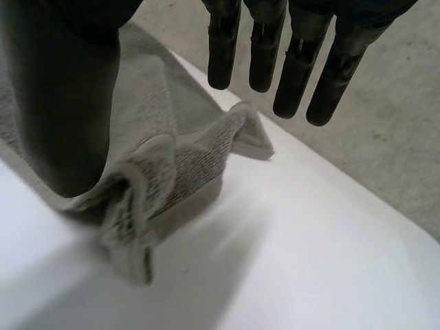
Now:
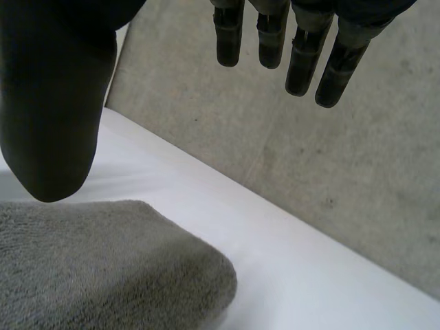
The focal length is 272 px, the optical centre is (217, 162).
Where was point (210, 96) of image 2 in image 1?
out of view
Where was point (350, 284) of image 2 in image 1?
[294, 163]
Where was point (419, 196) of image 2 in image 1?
[374, 95]
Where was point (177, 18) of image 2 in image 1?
out of view
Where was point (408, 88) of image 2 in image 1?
out of view
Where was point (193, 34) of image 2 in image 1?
out of view
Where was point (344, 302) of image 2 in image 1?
[284, 172]
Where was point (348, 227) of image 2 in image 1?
[305, 123]
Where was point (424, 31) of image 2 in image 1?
out of view
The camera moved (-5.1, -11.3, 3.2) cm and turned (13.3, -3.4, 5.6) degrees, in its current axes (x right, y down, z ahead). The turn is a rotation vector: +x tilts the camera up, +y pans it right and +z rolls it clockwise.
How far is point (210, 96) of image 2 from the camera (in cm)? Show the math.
In image 1: out of view, so can't triangulate
Depth: about 75.5 cm
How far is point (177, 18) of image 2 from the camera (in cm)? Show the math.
In image 1: out of view, so can't triangulate
Depth: about 79.0 cm
